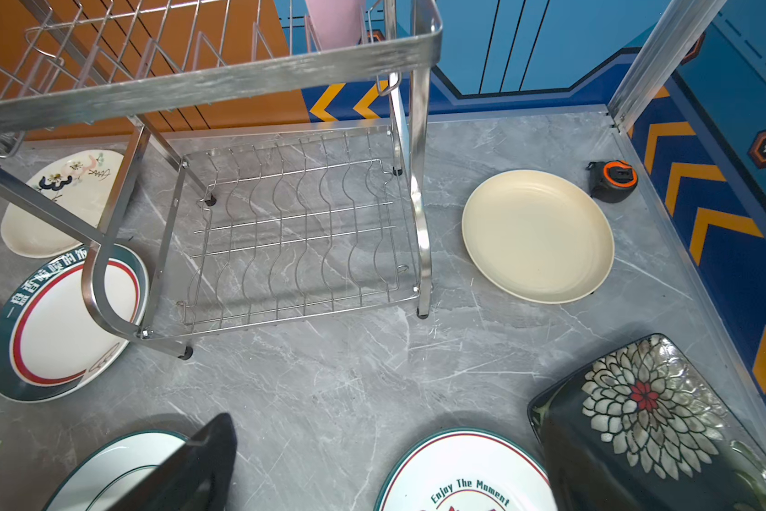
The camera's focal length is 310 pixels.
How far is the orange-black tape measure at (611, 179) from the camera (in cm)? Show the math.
True size ~ 5.8 cm
Endpoints: (611, 161), (613, 203)
Apparent size = sqrt((613 - 611)**2 + (203 - 161)**2) = 42 px
Distance = focal length * true size / apparent size = 310 * 5.8 / 42 = 42.8 cm
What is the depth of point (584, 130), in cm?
53.1
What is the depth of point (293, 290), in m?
0.430
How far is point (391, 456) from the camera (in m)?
0.339
